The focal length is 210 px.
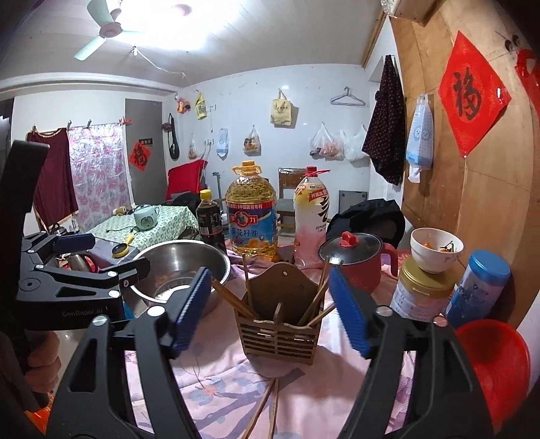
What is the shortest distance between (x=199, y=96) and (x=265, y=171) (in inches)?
59.92

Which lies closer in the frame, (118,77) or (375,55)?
(375,55)

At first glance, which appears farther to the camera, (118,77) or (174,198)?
(174,198)

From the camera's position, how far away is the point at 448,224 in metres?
0.569

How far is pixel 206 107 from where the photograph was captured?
2.602m

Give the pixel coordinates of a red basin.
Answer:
(493, 368)

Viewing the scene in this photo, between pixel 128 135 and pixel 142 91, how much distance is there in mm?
696

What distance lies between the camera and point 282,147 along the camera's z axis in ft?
8.290

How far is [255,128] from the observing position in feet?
8.291

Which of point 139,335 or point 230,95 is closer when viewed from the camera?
point 139,335

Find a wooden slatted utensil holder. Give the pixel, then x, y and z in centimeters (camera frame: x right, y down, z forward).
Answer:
(280, 324), at (1.6, 17.3, 30.2)

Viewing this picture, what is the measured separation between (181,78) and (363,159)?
261.5cm

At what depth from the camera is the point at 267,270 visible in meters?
0.345

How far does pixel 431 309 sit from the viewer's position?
27.3cm

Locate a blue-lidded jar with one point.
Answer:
(479, 287)

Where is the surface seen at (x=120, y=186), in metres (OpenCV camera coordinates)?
(-1.901, -0.373, 2.123)

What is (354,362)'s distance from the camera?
312 millimetres

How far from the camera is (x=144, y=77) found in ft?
5.965

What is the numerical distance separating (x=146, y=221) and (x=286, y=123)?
1877 mm

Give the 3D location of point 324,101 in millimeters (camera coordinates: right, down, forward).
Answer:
(658, -1383, 2182)
